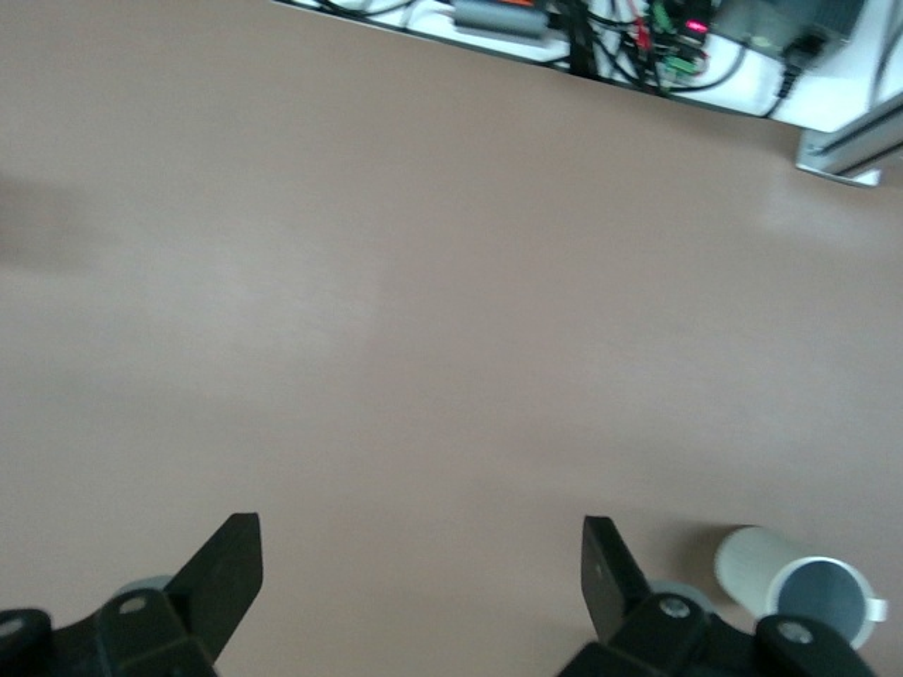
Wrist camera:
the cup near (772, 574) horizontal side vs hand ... Right.
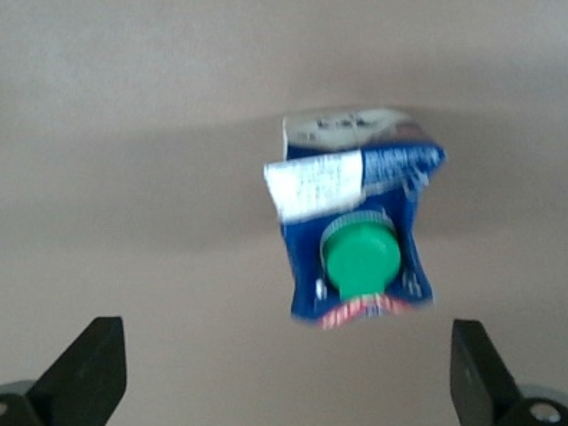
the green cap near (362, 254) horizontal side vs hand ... Right.
